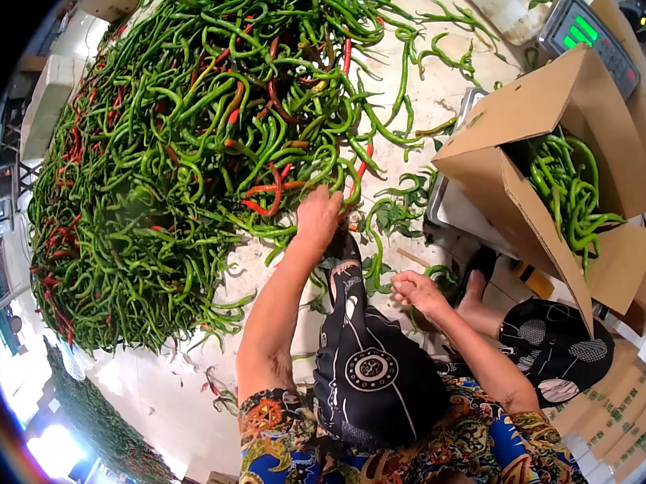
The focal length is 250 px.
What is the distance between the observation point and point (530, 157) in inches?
9.67

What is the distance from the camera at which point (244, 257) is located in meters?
0.631

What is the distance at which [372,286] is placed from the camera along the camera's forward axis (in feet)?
1.988

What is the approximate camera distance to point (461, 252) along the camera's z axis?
569mm

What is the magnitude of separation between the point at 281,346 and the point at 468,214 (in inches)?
17.40

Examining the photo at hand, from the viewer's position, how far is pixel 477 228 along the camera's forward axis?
17.83 inches

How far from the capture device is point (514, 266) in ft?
1.736

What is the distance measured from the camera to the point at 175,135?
1.380ft

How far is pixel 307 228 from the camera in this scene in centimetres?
43.8

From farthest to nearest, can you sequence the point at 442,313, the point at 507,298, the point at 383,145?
the point at 507,298 > the point at 383,145 > the point at 442,313

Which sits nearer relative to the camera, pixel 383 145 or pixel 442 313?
pixel 442 313

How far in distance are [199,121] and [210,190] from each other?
16.6 cm

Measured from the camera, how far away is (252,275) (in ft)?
2.100

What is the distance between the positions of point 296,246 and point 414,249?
0.307m

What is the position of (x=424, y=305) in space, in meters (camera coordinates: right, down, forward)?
(0.179, 0.115, 0.404)

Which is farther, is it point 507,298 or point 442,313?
point 507,298

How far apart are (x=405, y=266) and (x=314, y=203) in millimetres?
291

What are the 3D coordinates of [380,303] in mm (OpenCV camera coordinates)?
(149, 161, 618)

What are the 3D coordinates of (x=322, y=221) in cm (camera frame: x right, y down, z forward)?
(-0.1, -3.6, 43.5)

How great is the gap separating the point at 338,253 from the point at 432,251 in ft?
0.764

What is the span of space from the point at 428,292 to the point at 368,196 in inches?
10.15

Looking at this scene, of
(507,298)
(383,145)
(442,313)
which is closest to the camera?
(442,313)
